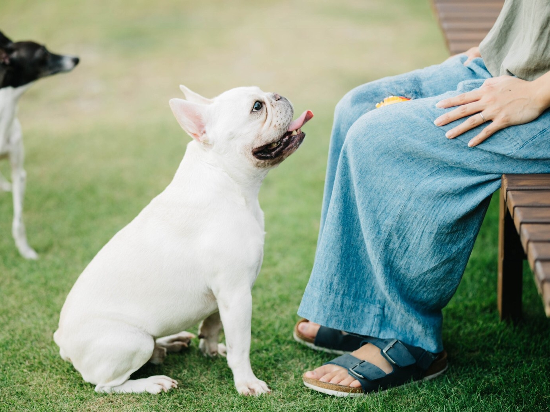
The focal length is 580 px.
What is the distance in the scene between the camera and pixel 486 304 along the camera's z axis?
3114 millimetres

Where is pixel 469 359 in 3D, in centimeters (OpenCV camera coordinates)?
(87, 69, 260)

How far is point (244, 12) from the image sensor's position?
1287cm

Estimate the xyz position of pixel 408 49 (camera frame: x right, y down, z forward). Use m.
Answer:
(2.33, -2.73, 10.17)

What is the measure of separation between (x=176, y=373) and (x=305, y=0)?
12628 mm

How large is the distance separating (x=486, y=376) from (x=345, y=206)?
3.07ft

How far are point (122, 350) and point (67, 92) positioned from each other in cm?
693

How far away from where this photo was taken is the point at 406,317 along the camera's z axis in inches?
92.8

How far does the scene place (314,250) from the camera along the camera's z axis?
3.95 m

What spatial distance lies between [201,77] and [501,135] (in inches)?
291

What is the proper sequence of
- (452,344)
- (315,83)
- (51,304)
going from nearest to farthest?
(452,344) < (51,304) < (315,83)

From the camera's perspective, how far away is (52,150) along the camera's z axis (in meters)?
6.13

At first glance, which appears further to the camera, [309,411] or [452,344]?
[452,344]

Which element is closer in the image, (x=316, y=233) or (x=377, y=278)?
(x=377, y=278)

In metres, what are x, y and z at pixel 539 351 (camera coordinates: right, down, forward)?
(1.18, 0.65, 2.61)

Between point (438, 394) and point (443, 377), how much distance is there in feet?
0.48

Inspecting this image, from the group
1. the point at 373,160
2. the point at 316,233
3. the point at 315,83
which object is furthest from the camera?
the point at 315,83

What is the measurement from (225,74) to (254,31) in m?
2.87

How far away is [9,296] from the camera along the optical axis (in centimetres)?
338

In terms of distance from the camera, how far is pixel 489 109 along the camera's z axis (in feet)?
6.76

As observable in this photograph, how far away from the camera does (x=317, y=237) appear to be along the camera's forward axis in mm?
4128

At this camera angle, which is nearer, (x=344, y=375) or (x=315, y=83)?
(x=344, y=375)

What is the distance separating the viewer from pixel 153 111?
748 centimetres
